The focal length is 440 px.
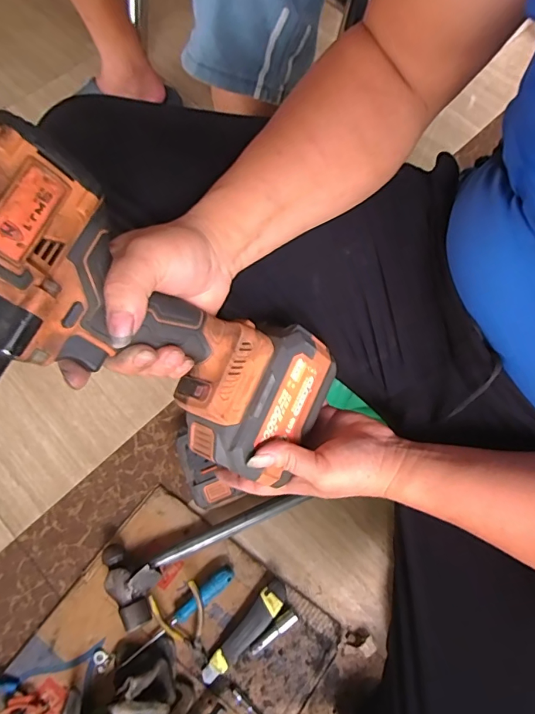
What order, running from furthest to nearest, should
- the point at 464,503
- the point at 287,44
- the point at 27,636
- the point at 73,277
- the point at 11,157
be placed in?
the point at 27,636 > the point at 287,44 > the point at 464,503 > the point at 73,277 > the point at 11,157

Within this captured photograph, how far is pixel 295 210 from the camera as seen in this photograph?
0.347 m

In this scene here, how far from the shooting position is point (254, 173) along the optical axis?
0.331 m

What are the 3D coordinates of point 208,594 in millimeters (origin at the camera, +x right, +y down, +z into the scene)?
(-83, 341, 612)

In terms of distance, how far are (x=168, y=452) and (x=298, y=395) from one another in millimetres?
442

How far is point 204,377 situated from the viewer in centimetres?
33.2

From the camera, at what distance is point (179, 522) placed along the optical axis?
2.227 ft

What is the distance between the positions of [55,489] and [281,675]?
456 millimetres

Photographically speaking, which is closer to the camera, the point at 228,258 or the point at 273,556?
the point at 228,258

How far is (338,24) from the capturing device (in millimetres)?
656

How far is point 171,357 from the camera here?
0.997 ft

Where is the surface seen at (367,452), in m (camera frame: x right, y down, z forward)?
(0.077, 0.074, 0.328)

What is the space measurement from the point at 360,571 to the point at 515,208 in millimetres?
532

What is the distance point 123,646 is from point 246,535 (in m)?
0.226

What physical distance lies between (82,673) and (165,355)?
1.893 feet

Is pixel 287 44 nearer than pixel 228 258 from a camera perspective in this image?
No

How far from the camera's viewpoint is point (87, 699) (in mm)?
587

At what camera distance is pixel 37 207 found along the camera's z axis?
237mm

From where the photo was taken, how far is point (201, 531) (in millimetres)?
659

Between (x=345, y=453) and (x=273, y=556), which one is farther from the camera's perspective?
(x=273, y=556)

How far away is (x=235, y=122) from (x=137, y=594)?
598 mm

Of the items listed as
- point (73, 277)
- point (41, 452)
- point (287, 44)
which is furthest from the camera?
point (41, 452)

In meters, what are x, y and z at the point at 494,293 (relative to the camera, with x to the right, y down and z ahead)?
(0.168, -0.046, 0.318)
